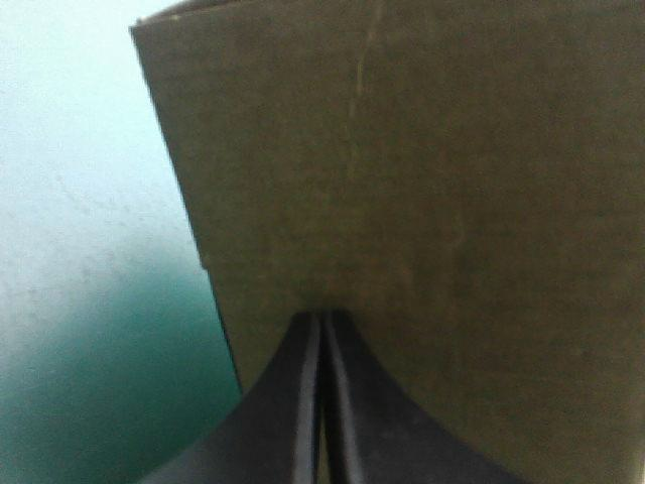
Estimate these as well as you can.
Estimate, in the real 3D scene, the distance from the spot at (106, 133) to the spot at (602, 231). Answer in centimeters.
approx. 36.7cm

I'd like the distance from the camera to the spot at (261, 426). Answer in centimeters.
approx. 7.2cm

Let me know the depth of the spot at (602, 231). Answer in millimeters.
approx. 94mm

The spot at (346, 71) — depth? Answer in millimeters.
approx. 92mm

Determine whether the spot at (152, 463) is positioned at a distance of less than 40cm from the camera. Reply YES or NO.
YES

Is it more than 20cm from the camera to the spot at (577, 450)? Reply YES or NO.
NO

